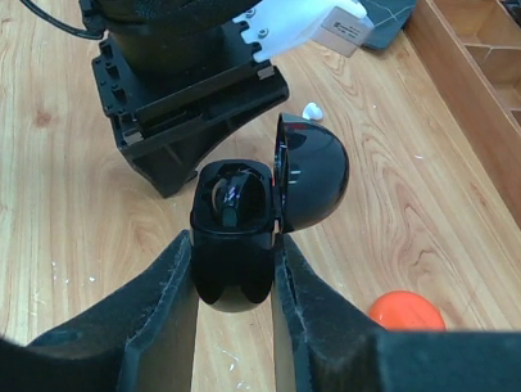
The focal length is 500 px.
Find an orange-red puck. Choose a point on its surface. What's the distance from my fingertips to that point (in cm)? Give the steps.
Where the fingertips would meet: pixel (236, 245), depth ≈ 14.9 cm
Orange-red puck: pixel (397, 310), depth ≈ 30.5 cm
Forward = object depth − fingertip depth = 30.5 − 14.9 = 15.6 cm
Right of the fingertips ≈ 9.2 cm
Down from the fingertips ≈ 6.1 cm
Straight-line distance = √(forward² + right² + down²) = √(15.6² + 9.2² + 6.1²) = 19.1 cm
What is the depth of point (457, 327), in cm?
32.6
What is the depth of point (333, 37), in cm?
28.5
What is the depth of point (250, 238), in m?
0.11
